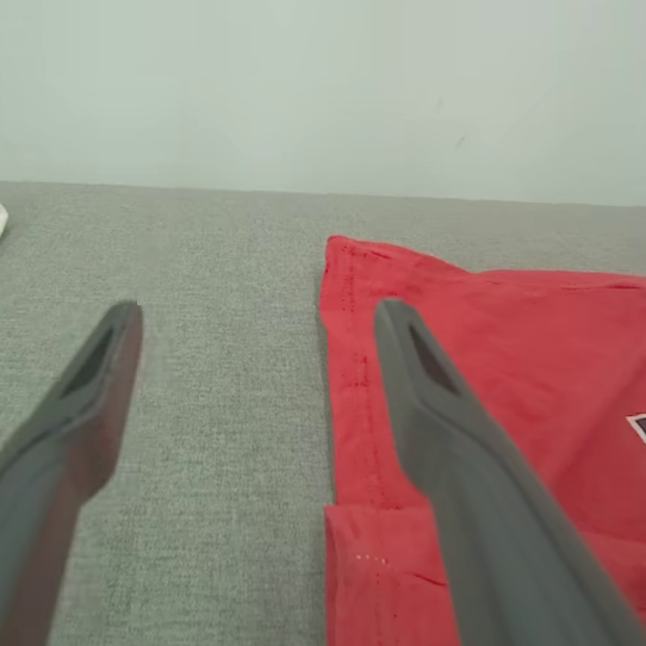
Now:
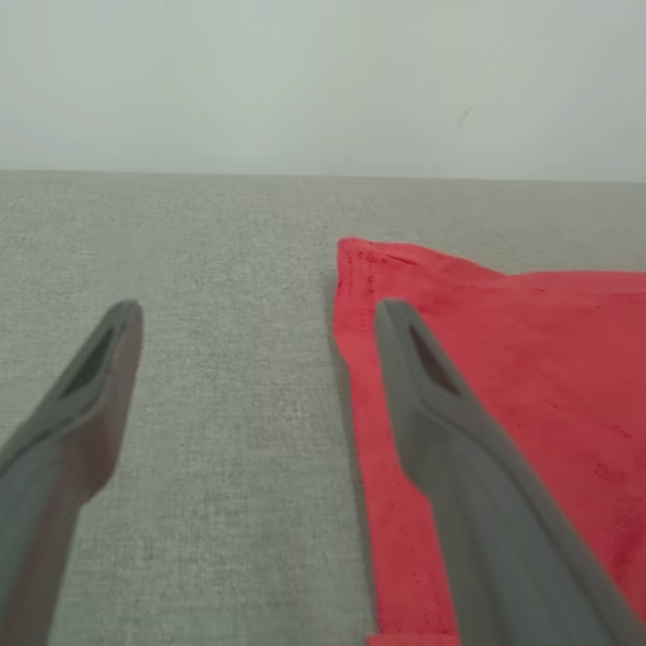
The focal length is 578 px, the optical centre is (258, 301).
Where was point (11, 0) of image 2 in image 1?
[57, 37]
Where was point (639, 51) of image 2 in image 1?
[618, 88]
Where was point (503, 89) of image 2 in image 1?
[493, 121]
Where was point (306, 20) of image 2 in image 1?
[315, 58]
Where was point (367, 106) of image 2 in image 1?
[369, 134]
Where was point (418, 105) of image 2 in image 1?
[415, 133]
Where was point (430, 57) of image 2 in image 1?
[426, 91]
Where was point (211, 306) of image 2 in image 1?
[221, 289]
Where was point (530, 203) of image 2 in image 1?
[504, 217]
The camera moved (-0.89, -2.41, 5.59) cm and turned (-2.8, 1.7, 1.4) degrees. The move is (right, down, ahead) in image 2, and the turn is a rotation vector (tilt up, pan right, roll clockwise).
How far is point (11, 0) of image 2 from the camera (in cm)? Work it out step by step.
Match in image 1: (57, 37)
Lens distortion: too large to triangulate
Estimated depth: about 47.7 cm
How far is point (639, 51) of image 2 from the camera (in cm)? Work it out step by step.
Match in image 1: (618, 88)
Lens distortion: too large to triangulate
Estimated depth: about 54.0 cm
